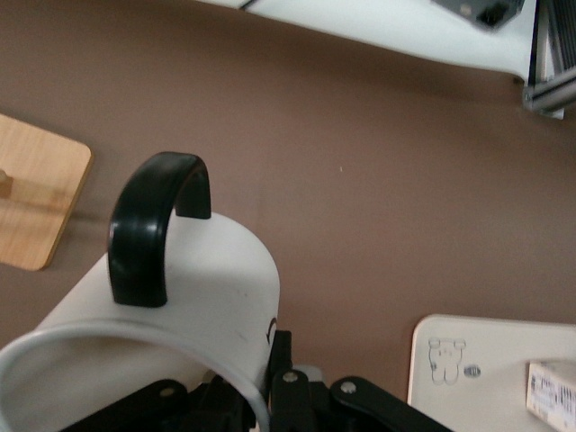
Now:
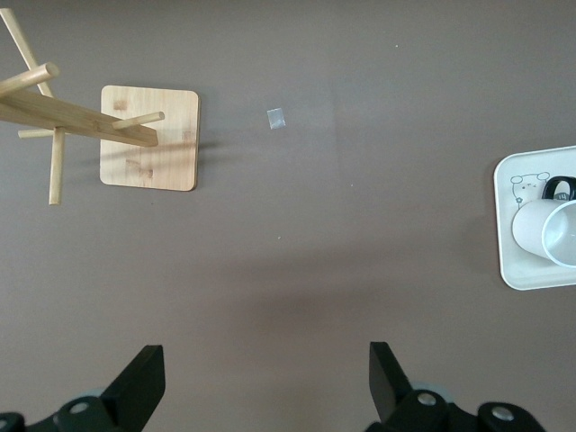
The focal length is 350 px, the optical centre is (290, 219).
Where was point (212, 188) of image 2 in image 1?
[72, 274]
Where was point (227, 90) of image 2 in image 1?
[133, 157]
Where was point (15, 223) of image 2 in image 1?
out of view
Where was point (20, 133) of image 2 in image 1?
out of view
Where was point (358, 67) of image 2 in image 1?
[296, 179]
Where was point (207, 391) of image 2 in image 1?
out of view
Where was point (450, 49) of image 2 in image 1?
[393, 188]
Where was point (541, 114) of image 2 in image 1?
[465, 279]
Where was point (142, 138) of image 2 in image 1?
out of view
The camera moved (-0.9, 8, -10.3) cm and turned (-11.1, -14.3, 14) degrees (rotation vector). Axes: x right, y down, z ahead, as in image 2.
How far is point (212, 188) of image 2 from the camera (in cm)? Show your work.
Same point in image 1: (72, 274)
Lens distortion: small
Without the rotation = (72, 274) rotated by (11.1, 14.3, -14) degrees = (190, 239)
Shift in y = 239 - 188 = 51 px
Pixels from centre = 239 - 219 = 20 px
Depth = (focal length * move down - pixels from centre * move ahead) / shift = (350 * 8 - 20 * (-10.3)) / 51 = (2800 - (-206)) / 51 = 3006 / 51 = 58.9 cm
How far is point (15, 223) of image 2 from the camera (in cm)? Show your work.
Same point in image 1: out of view, so can't triangulate
Estimated depth ~ 60.7 cm
